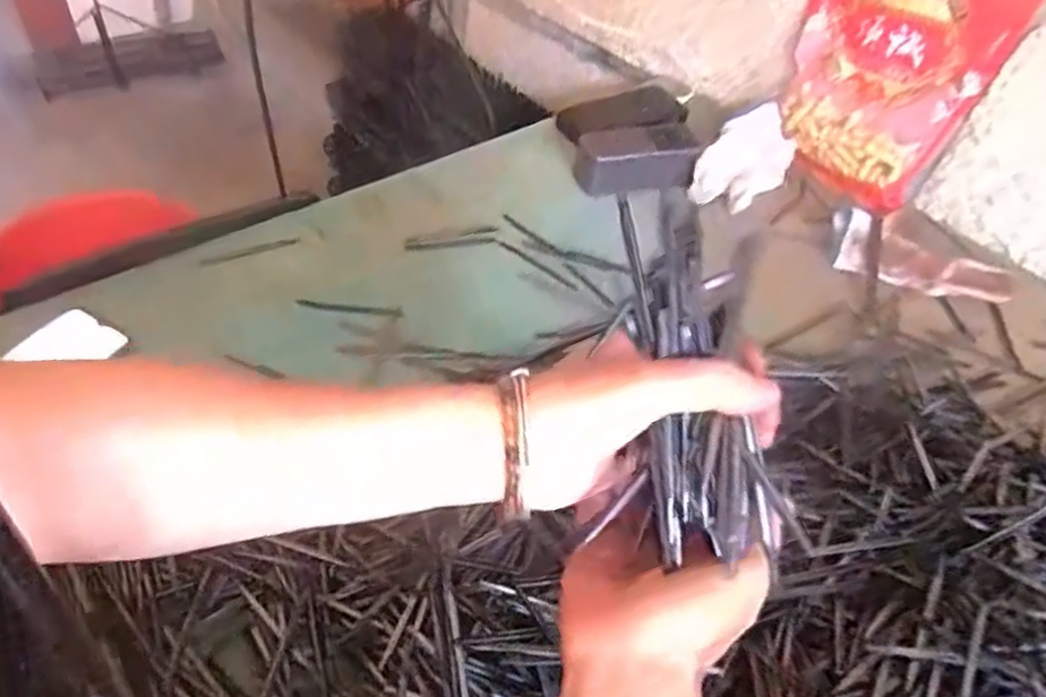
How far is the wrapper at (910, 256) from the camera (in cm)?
69.7
